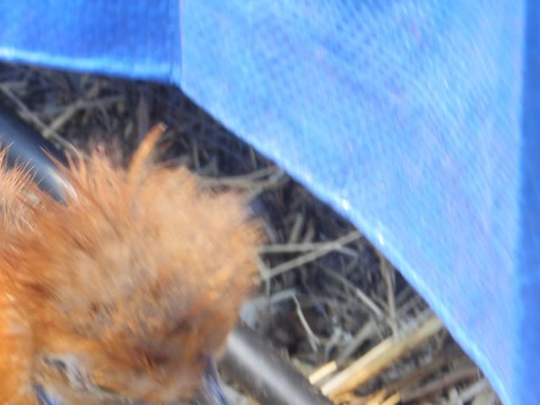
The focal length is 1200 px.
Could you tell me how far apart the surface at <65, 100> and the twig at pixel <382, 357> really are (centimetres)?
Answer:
The distance is about 23.5 centimetres.
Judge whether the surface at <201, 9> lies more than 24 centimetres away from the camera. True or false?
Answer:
true
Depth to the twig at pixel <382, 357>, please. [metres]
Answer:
0.573 metres, roughly.
